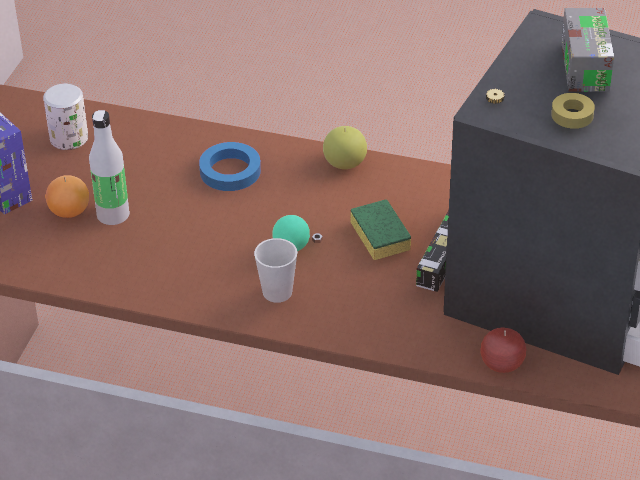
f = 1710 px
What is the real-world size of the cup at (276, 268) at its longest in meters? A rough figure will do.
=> 0.1
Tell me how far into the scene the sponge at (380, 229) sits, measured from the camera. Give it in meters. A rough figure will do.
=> 3.1
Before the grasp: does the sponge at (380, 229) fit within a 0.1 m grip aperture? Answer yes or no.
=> yes
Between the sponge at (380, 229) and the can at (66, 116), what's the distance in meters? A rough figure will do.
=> 0.6
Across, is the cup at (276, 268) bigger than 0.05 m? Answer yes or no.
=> yes
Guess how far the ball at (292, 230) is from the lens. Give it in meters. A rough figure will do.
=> 3.0
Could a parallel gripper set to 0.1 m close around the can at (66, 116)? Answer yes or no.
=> yes
